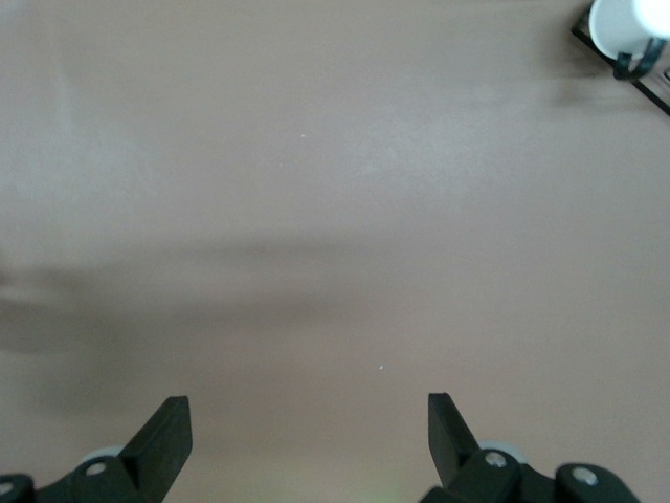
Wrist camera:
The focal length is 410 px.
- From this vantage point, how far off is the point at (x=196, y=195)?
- 607 millimeters.
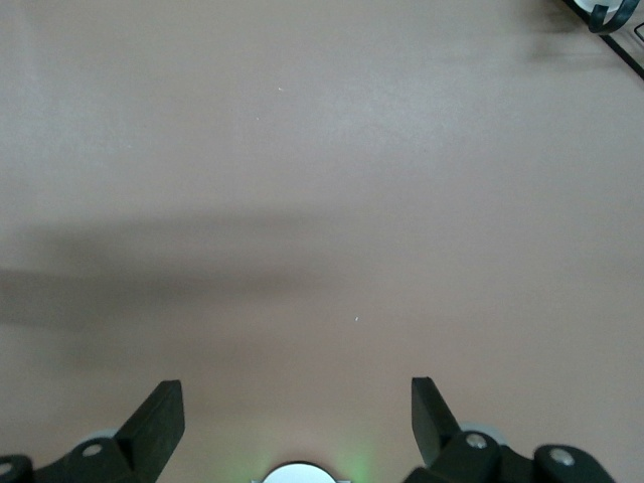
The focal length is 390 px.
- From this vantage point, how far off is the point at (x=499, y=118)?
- 561 millimeters.
